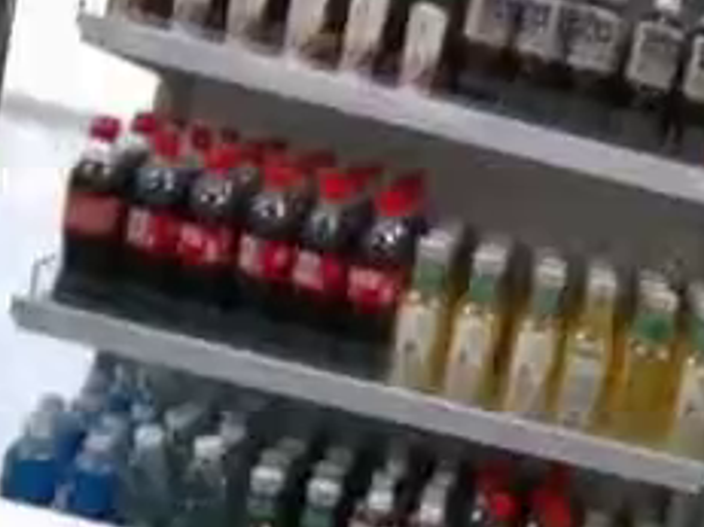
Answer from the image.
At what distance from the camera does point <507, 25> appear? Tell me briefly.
From the viewpoint of this photo, point <507, 25> is 49.8 in away.

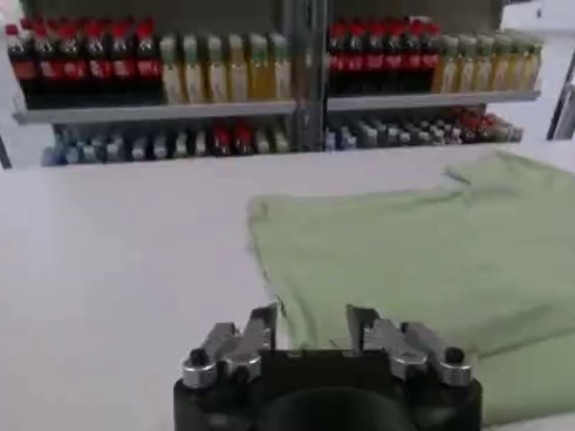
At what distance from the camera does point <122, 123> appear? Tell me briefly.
From the viewpoint of this photo, point <122, 123> is 57.6 in away.

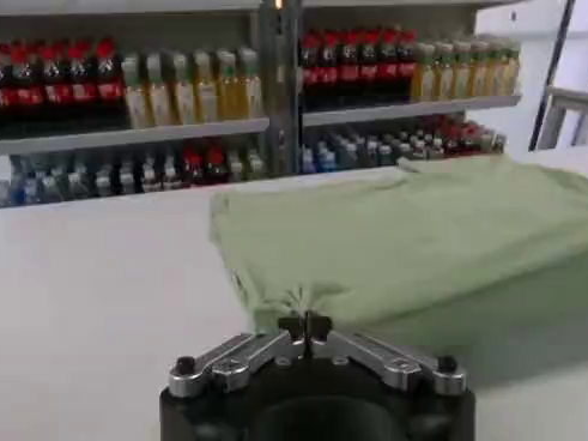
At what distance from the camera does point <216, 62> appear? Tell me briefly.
From the viewpoint of this photo, point <216, 62> is 49.1 in away.

